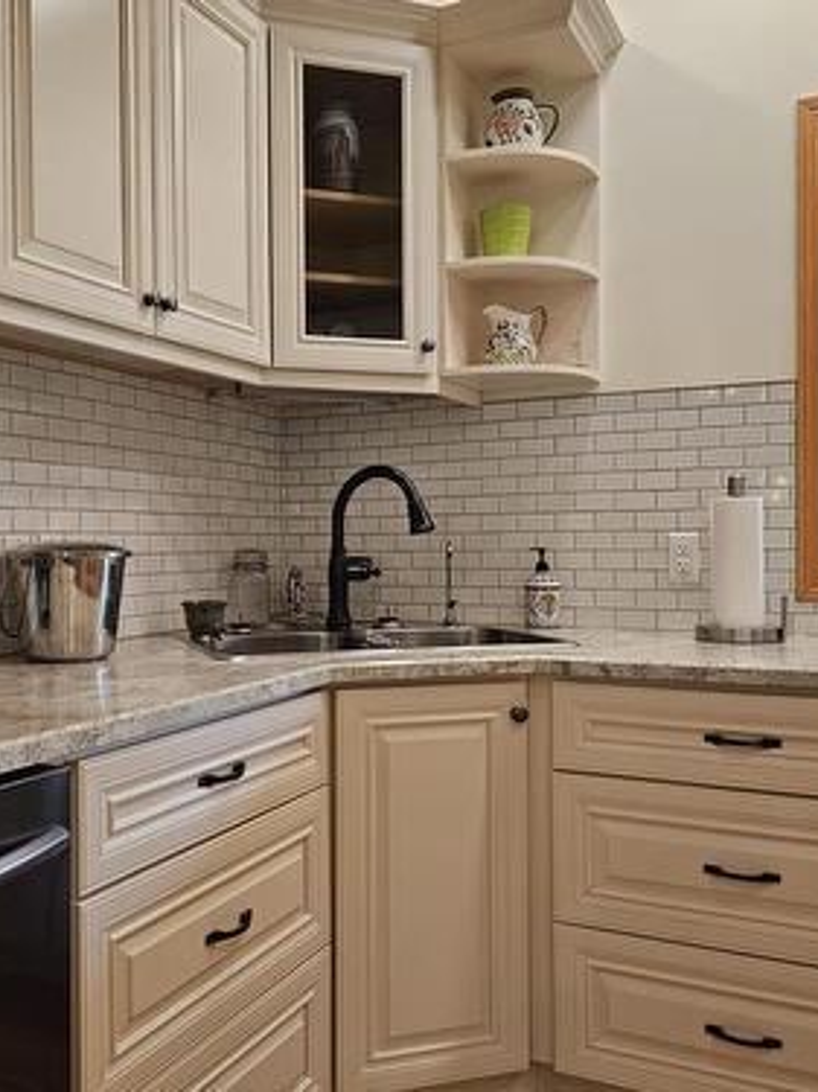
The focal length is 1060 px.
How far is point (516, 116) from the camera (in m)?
2.486
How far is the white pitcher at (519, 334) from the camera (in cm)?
250.2
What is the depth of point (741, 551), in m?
2.227
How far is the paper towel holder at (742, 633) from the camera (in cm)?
222.5
